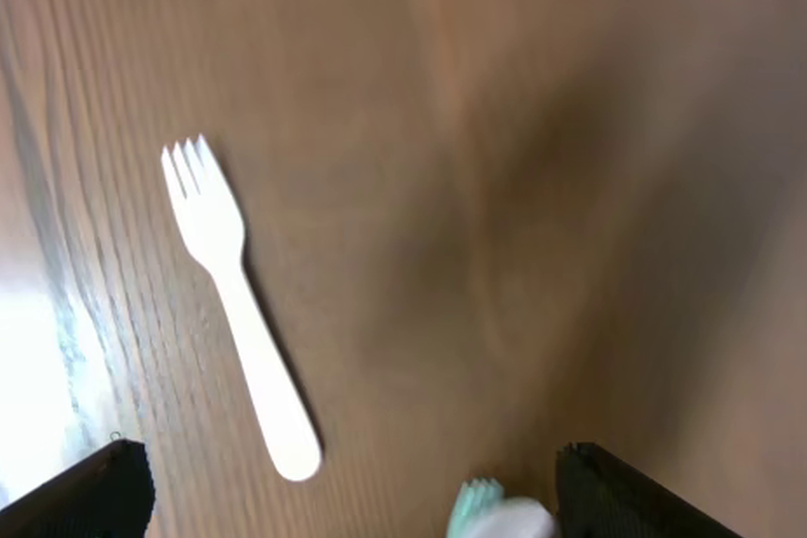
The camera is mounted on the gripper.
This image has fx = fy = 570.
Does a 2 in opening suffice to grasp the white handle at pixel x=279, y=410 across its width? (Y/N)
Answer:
Y
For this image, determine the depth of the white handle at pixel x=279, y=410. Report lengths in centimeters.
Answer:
Depth: 26.8 cm.
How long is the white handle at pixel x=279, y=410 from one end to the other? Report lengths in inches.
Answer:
close to 4.1 in
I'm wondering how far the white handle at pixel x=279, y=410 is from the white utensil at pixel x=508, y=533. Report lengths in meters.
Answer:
About 0.131 m apart.
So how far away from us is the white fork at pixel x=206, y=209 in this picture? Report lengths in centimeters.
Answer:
That's 26.0 cm.
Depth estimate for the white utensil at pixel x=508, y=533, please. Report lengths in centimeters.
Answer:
It's roughly 28.2 cm from the lens.
